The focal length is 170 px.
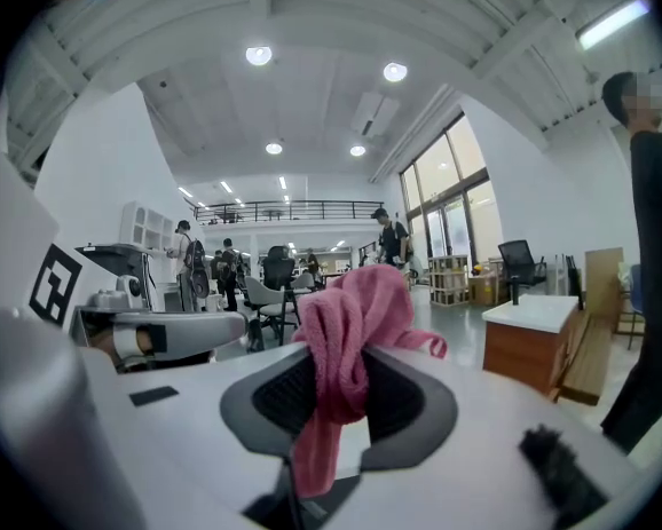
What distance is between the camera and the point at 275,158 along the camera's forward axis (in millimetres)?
5972

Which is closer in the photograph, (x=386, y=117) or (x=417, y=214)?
(x=386, y=117)

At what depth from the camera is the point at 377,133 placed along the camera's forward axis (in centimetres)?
447.4

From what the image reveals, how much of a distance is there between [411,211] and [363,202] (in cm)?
203.7

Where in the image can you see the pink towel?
[344,341]

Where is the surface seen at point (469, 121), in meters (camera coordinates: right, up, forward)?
(2.970, 3.139, 2.398)

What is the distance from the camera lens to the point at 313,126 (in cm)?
488.0

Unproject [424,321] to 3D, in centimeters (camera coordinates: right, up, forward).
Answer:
(125.3, -77.5, 210.0)

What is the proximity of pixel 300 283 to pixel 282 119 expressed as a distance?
5321 millimetres

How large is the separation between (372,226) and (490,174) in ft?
14.23

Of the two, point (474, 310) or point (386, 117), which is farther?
point (386, 117)

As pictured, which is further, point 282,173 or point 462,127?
point 282,173

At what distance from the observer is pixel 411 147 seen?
4.35 m

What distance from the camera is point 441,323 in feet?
6.24

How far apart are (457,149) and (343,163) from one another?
4.38 meters

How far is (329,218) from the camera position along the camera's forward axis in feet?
21.53

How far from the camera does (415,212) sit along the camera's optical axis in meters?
5.22

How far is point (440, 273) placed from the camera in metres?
2.72
